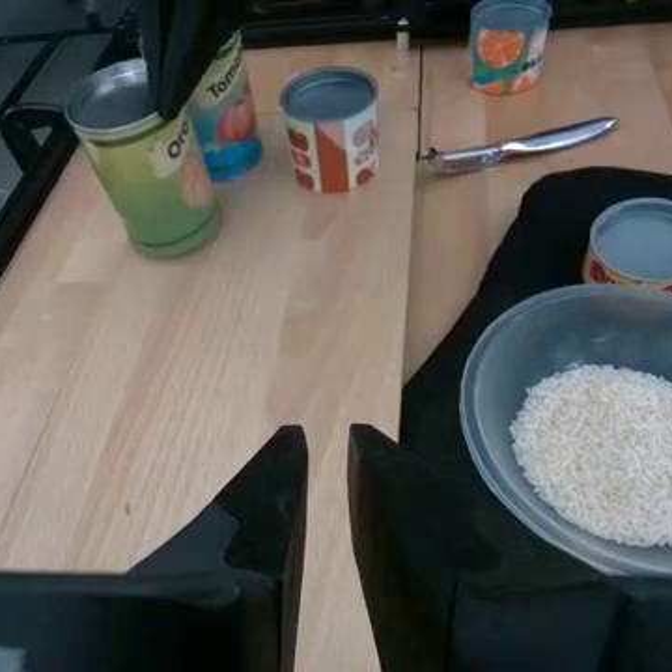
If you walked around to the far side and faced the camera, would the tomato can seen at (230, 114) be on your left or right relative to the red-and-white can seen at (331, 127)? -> right
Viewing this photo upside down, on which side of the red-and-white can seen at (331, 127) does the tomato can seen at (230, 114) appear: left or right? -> right
